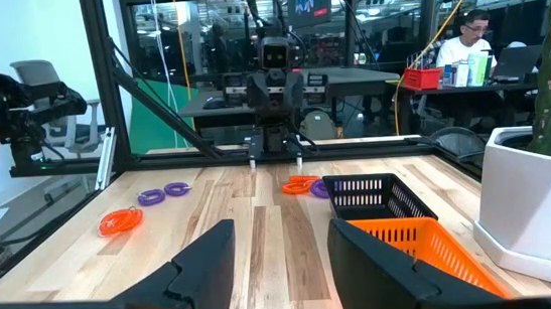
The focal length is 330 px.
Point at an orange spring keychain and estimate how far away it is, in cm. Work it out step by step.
Location: (123, 219)
Edge pixels: (99, 227), (142, 214)
Span in the image = √((142 − 99)² + (227 − 214)²) = 45 px
True span ≈ 6.9 cm
Depth = focal length × true span / span in the image = 330 × 6.9 / 45 = 50.6 cm
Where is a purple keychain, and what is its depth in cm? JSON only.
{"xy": [315, 191], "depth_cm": 59.3}
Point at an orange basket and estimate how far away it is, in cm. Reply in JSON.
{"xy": [416, 235], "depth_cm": 36.4}
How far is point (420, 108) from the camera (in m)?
2.488
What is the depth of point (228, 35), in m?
3.726
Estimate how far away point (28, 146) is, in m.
0.791
